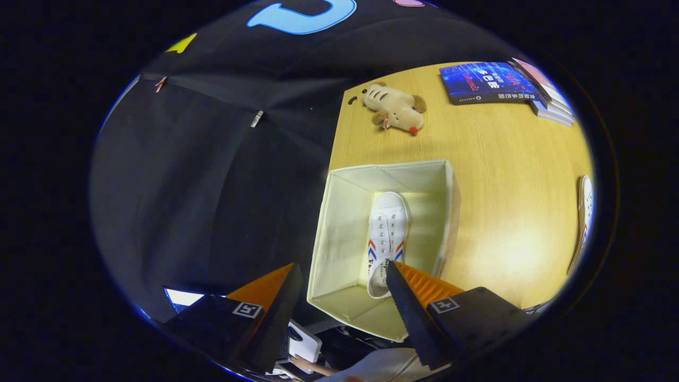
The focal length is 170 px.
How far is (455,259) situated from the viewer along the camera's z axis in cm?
25.8

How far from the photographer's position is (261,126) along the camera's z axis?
0.810 m

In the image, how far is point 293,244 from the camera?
968 millimetres

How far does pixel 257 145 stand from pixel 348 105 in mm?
536

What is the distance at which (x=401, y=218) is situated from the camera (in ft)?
1.060

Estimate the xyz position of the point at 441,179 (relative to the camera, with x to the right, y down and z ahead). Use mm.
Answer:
(137, -31, 221)

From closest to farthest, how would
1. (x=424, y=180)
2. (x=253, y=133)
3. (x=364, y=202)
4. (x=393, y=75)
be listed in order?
1. (x=424, y=180)
2. (x=364, y=202)
3. (x=393, y=75)
4. (x=253, y=133)

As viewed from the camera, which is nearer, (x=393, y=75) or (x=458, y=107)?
(x=458, y=107)

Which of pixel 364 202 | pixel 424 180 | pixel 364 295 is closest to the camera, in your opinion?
pixel 424 180

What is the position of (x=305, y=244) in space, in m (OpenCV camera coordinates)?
(-0.242, 0.332, 1.020)

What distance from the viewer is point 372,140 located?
0.468 metres

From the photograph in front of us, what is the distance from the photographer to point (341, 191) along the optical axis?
31.2 centimetres

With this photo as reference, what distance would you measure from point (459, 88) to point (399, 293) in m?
0.472

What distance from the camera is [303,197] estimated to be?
1.003m

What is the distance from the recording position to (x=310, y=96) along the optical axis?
0.756 metres

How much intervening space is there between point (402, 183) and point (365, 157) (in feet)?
0.707

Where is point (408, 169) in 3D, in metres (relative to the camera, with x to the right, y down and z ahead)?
(0.081, -0.041, 0.208)

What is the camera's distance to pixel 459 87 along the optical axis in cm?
26.3

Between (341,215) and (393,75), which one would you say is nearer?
(341,215)

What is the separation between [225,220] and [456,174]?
0.937 m

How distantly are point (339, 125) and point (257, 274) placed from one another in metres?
0.966

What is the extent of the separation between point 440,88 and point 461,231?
1.411ft

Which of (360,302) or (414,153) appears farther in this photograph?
(414,153)
